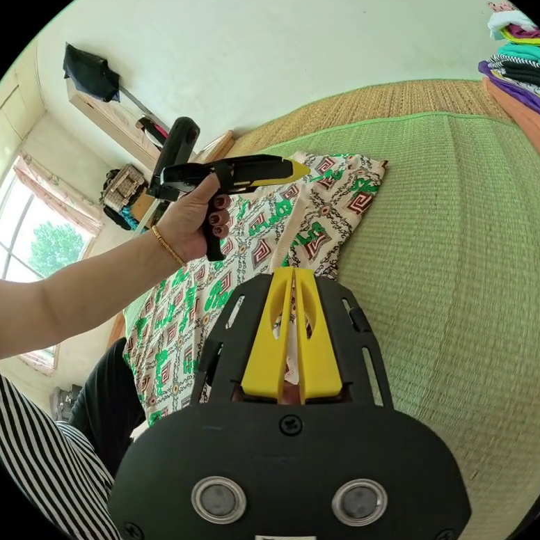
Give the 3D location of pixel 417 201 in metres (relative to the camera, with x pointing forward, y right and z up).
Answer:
(0.195, 0.185, 0.090)

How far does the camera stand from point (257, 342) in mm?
75

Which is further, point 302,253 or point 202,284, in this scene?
point 202,284

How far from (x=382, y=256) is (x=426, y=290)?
64 millimetres

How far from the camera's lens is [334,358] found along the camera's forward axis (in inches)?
2.60

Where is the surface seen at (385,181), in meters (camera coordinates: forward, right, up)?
(0.242, 0.168, 0.135)

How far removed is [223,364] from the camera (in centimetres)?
6.6

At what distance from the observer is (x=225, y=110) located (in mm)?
796

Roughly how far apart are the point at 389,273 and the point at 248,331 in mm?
173

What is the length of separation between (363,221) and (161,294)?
1.926 feet

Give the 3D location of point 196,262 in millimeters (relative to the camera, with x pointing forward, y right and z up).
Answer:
(500, -194, 20)

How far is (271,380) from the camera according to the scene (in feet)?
0.201

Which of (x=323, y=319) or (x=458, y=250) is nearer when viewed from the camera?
(x=323, y=319)

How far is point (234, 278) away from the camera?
1.163 feet

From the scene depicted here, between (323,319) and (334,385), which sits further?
(323,319)

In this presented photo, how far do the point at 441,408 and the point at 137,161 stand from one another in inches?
112.13

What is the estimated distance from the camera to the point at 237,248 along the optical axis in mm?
402

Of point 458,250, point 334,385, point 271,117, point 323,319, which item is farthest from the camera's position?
point 271,117

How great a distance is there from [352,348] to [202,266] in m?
0.446

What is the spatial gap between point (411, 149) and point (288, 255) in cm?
27.6

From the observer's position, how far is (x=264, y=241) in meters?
0.351

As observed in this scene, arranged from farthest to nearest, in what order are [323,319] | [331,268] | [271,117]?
[271,117] > [331,268] > [323,319]

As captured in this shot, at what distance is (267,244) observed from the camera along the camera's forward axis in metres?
0.342
